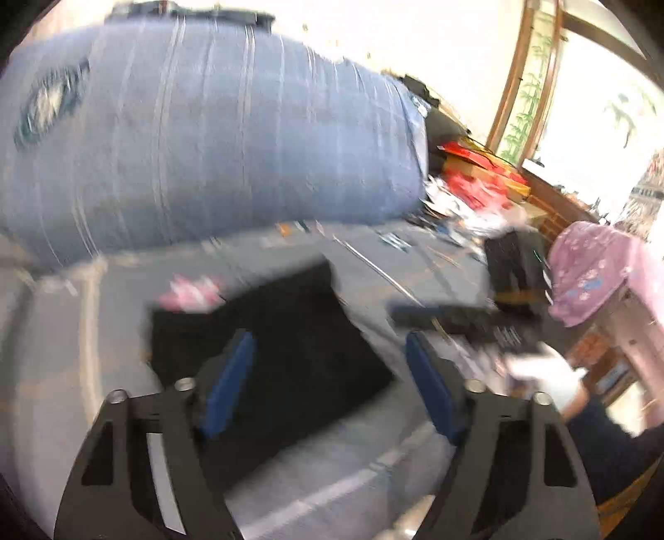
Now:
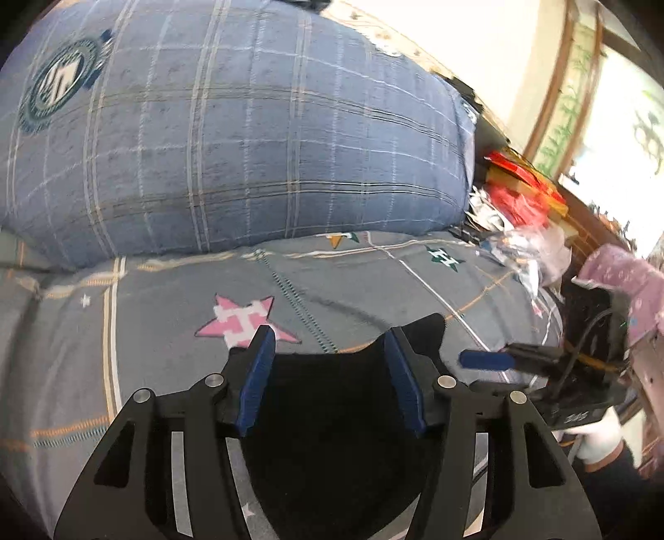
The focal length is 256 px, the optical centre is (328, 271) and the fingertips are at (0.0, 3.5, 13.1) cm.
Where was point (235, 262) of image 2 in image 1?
[194, 251]
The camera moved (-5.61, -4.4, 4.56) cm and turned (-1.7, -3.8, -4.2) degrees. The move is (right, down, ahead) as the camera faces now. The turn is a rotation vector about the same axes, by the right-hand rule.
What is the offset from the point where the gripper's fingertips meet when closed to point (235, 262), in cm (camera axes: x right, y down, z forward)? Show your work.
In image 1: (194, 251)
Lens distortion: too large to triangulate
Depth by eye ≈ 34.5 cm
Right of the camera ≈ -13.2 cm
Down from the camera ≈ -1.3 cm
Offset = (right, down, depth) − fingertips = (-13.2, -1.3, 34.5) − (0.0, 3.5, 13.1) = (-13.2, -4.8, 21.4) cm
Would the fingertips close on that exact spot? no
